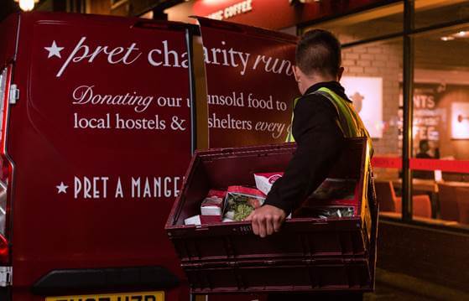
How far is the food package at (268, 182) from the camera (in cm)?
310.5
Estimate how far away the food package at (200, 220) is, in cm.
303.1
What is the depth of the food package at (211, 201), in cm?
309.8
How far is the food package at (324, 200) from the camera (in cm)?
289.3
